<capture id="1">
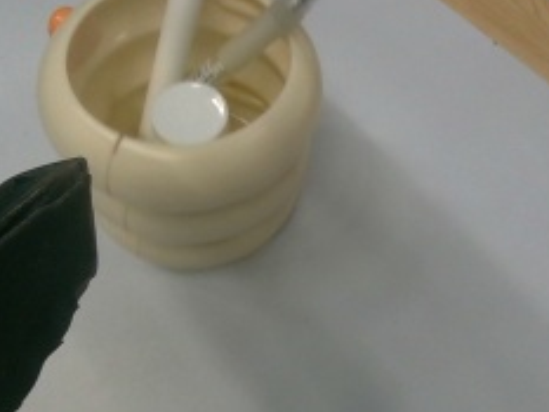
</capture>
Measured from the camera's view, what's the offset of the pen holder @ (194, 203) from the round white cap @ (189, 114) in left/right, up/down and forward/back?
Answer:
right 0.1 inches, down 1.2 inches and back 0.1 inches
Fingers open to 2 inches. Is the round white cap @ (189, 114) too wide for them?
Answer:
no
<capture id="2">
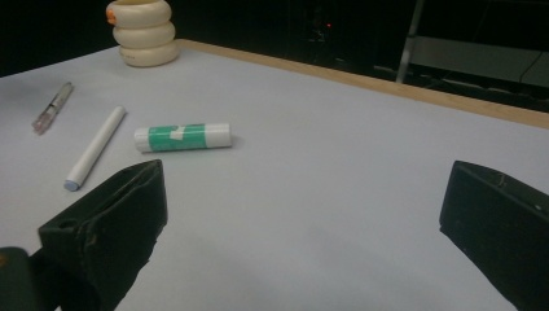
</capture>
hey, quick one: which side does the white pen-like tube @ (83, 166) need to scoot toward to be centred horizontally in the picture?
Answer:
right
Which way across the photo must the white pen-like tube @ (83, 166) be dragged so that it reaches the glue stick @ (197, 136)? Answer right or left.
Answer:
right
